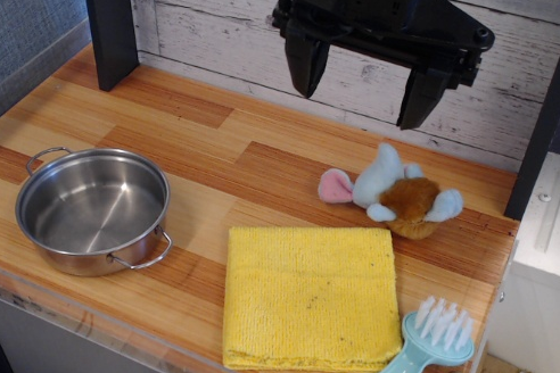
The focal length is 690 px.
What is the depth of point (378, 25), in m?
0.306
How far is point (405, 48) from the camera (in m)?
0.324
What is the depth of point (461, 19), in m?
0.309
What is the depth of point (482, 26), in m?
0.307
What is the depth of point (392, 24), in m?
0.302
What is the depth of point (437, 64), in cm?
31.5
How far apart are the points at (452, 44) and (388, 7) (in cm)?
3.4
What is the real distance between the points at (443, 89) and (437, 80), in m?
0.007
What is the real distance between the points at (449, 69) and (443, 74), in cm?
0.3
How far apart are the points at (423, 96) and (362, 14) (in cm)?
5.3
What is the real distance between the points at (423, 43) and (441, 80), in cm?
2.2
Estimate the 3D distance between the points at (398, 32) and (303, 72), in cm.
6.0
